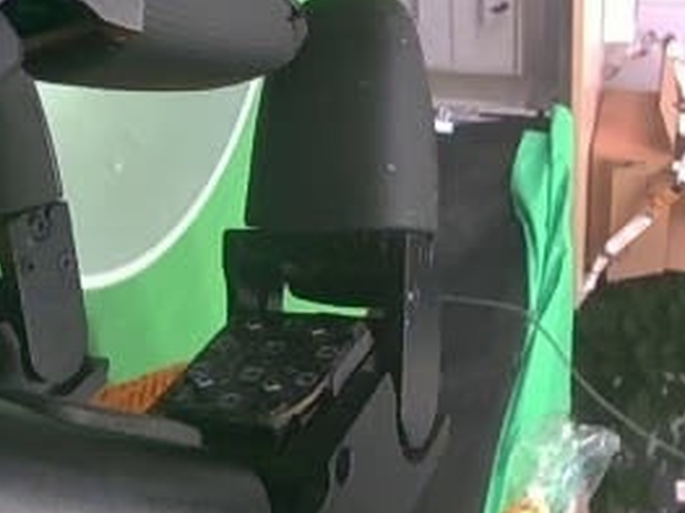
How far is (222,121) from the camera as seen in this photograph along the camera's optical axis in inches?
13.77

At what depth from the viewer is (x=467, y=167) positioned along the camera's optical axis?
139.4 centimetres

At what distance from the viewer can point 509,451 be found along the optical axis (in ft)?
3.76

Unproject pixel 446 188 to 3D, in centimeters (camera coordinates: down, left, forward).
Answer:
(-9.1, -13.8, 137.1)

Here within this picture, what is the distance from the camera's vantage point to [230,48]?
12.2cm

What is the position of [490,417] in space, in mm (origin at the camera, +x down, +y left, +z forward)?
(179, -163, 1136)

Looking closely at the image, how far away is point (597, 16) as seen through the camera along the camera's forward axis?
238.7cm

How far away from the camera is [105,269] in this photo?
29.1cm

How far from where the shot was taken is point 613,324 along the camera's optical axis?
16.655ft

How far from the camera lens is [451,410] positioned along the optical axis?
1143 millimetres

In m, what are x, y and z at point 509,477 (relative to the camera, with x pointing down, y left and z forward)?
(0.246, -0.184, 1.141)

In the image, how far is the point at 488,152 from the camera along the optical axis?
4.632 feet
